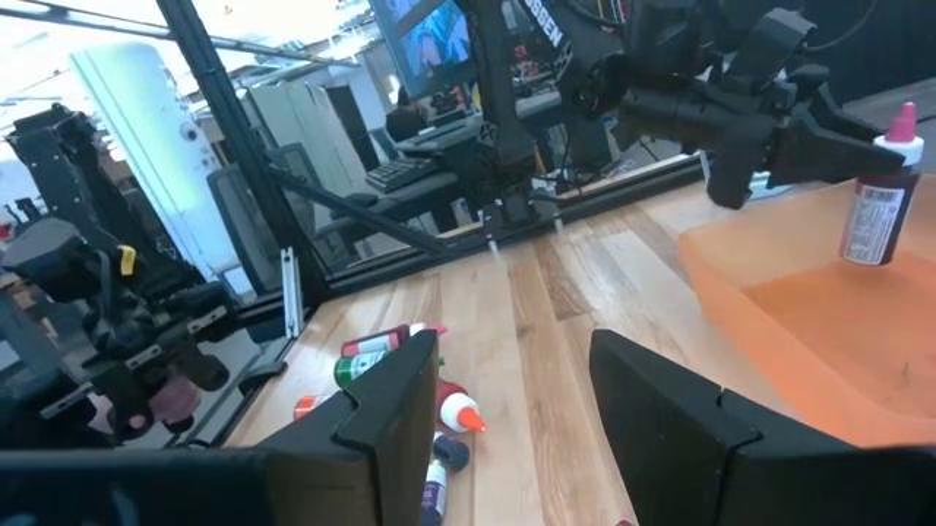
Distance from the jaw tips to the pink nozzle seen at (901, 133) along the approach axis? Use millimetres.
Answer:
248 millimetres in the pointing direction.
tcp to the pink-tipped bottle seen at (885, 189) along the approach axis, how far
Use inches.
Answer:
Estimated 10 inches.
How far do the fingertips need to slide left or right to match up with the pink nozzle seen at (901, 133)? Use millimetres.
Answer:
It comes to 292 millimetres right.
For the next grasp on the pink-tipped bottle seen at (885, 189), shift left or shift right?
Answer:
Right for the pink-tipped bottle seen at (885, 189).
